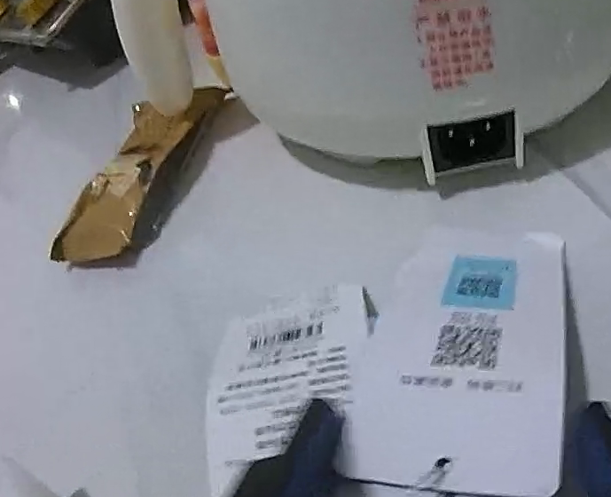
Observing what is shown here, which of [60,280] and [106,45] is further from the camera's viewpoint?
[106,45]

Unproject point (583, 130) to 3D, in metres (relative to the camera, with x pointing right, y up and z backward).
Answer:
(0.115, 0.052, -0.205)

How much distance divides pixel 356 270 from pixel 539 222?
66 millimetres

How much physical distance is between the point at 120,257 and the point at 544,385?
18.8cm

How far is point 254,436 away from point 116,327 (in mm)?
99

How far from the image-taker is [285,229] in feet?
0.700

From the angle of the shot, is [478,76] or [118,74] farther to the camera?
[118,74]

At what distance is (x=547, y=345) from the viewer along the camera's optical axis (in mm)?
123

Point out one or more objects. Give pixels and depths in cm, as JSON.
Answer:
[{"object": "tags", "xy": [464, 367], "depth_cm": 12.2}]

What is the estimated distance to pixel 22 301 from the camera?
0.791 ft

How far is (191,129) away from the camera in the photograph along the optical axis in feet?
0.884

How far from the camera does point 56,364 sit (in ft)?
0.670

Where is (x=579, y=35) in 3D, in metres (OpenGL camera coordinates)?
(0.088, 0.074, -0.156)

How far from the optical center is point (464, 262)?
0.523 feet

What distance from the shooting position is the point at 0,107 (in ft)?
1.594

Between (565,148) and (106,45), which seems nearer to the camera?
(565,148)

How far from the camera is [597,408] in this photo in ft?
0.321

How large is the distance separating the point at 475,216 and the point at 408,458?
0.107 meters
